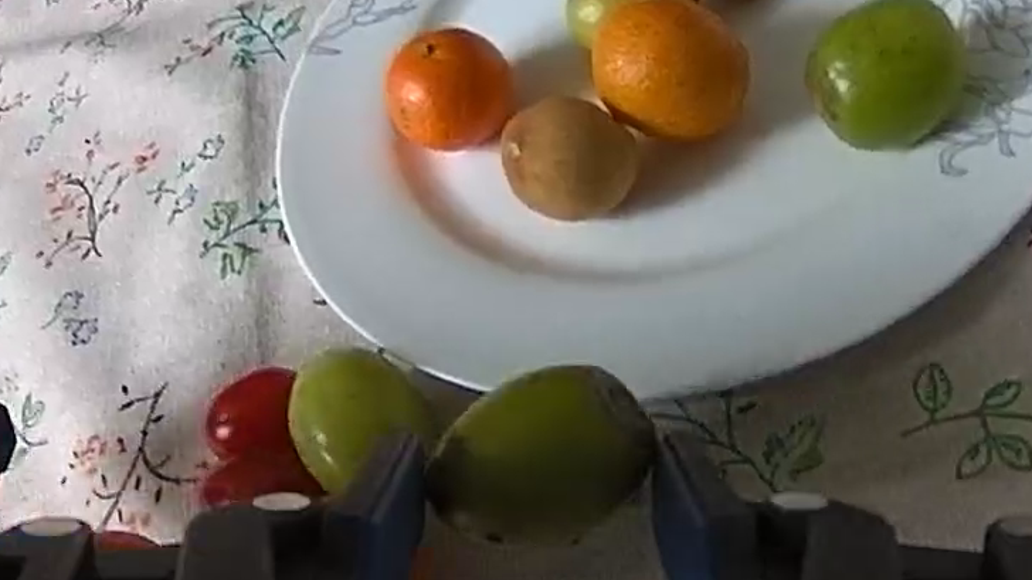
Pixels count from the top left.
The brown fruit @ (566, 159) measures 2.8 centimetres across.
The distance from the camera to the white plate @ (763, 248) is 20.2 centimetres.
